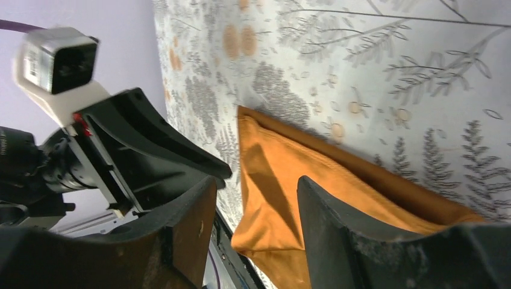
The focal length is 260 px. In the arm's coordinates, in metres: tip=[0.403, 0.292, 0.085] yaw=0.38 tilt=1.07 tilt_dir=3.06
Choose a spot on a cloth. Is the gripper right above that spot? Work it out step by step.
Cloth: pixel (282, 155)
Spot straight below the gripper: (352, 146)
Gap right in the picture ≈ -0.072 m
Gap up in the picture ≈ -0.039 m
Picture right, in the arm's axes = (cos(yaw), sin(yaw)) = (cos(0.38), sin(0.38)) = (0.929, 0.371)
Picture up, in the arm's axes = (-sin(yaw), cos(yaw)) = (-0.371, 0.929)
Move = gap right × picture right + gap up × picture up = -0.072 × (0.929, 0.371) + (-0.039) × (-0.371, 0.929) = (-0.052, -0.063) m
Target = tip + move = (0.403, 0.292) + (-0.052, -0.063) = (0.351, 0.229) m
Length of the move = √((-0.052)² + (-0.063)²) = 0.082 m
Lined up (within 0.02 m)? 0.082 ≥ 0.02, so no
